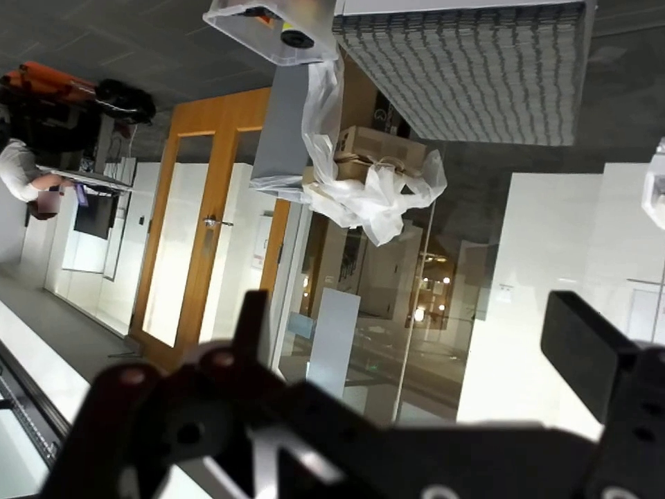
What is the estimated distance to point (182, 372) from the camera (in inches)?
4.62

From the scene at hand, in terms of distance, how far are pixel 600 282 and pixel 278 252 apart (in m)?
2.081

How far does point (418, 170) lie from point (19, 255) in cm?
593.9

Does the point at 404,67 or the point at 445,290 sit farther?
the point at 445,290

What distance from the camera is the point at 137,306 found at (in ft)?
14.505

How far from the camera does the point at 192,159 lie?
4627 mm

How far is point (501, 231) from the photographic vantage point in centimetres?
410.6

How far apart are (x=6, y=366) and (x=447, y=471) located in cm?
552.6

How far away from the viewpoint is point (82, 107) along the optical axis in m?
4.787

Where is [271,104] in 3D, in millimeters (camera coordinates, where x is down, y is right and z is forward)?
(-800, -338, 2804)

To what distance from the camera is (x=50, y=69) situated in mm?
3890

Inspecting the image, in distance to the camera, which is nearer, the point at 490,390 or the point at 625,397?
the point at 625,397

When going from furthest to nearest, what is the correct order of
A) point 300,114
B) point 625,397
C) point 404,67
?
point 300,114 → point 404,67 → point 625,397

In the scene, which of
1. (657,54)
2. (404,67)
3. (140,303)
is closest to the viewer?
(404,67)

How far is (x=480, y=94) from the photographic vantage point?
4.151 ft

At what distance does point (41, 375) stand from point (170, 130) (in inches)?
94.83

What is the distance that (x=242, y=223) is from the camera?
4.197m

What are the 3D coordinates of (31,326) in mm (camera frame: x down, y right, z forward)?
(719, -2828, 4653)

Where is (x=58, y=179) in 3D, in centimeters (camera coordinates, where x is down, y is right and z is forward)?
(-61.9, -243.4, 441.2)

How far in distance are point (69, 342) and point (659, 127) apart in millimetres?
4591

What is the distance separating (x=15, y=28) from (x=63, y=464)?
3.844 meters

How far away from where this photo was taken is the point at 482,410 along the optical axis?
3935mm

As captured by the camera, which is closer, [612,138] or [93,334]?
[612,138]
